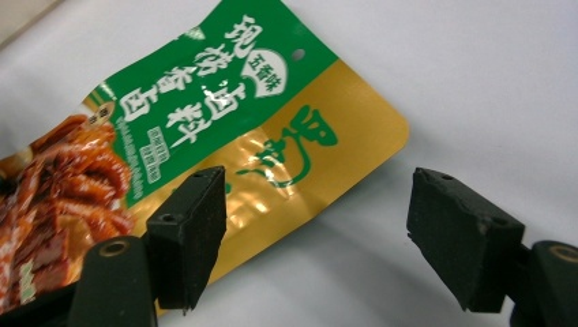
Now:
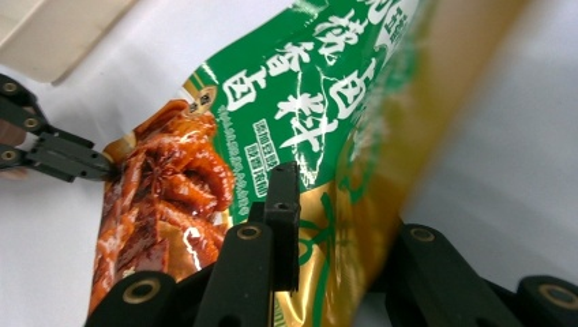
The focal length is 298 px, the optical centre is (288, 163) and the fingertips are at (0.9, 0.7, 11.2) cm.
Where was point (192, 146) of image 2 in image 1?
[93, 151]
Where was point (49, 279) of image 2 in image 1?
out of view
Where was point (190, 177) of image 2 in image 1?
[90, 176]
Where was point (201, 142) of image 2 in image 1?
[101, 147]
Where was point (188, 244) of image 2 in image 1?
[88, 228]
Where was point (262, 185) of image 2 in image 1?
[154, 175]
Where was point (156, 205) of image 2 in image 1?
[55, 203]
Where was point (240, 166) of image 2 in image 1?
[136, 163]
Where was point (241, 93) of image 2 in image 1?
[137, 106]
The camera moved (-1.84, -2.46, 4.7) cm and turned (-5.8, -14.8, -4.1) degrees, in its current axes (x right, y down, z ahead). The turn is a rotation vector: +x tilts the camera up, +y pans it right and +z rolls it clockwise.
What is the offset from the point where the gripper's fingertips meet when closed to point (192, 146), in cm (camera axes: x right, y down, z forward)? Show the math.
Match in image 1: (93, 151)
Lens distortion: small
With the camera's turn undone = (93, 151) rotated by (5.8, 14.8, 4.1) degrees = (190, 114)
Shift in y = 114 - 146 = -32 px
Pixels from centre = 114 - 163 = -49 px
Depth = (focal length * move down - pixels from centre * move ahead) / shift = (298 * (-2.46) - (-49) * 4.7) / (-32) = (-733.08 - (-230.3)) / (-32) = -502.78 / (-32) = 15.7 cm
Right of the camera = (x - centre x) * depth / focal length = (192 - 288) * 15.7 / 298 = -5.1 cm
Down from the camera = (y - centre y) * depth / focal length = (146 - 163) * 15.7 / 298 = -0.9 cm
From the fingertips = (right, down, depth) - fingertips = (-5.1, -0.9, 15.7) - (0.9, 0.7, 11.2) = (-6.0, -1.6, 4.5) cm
Would the fingertips close on that exact spot? no
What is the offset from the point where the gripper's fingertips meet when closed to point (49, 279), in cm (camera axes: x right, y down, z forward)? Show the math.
Match in image 1: out of view, so can't triangulate
Depth by eye ~ 18.8 cm
Right of the camera ~ -15.3 cm
Down from the camera ~ 7.5 cm
From the fingertips = (right, down, depth) - fingertips = (-15.3, 7.5, 18.8) - (0.9, 0.7, 11.2) = (-16.2, 6.8, 7.6) cm
Would the fingertips close on that exact spot? no
